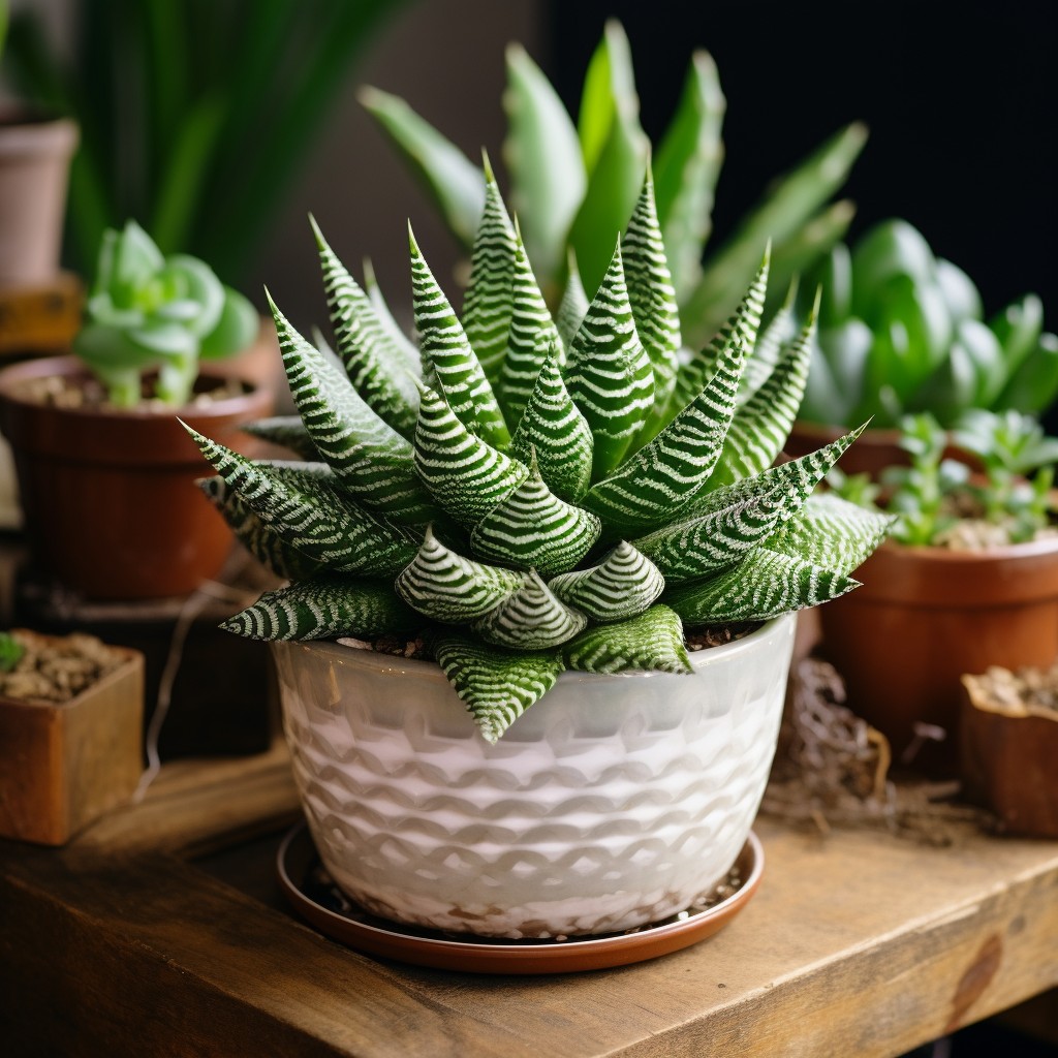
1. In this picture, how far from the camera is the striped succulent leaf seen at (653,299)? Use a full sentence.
The camera is separated from the striped succulent leaf seen at (653,299) by 559 mm.
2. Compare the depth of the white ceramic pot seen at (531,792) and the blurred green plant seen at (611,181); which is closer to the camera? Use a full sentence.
Looking at the white ceramic pot seen at (531,792) and the blurred green plant seen at (611,181), the camera sits closer to the white ceramic pot.
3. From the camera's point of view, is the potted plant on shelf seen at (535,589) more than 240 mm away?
Yes
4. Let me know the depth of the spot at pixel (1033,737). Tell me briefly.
The depth of the spot at pixel (1033,737) is 627 mm.
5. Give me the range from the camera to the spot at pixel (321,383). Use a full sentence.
Measured from the camera, the spot at pixel (321,383) is 532 mm away.
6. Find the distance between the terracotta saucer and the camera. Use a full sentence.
Relative to the camera, the terracotta saucer sits at a depth of 542 mm.
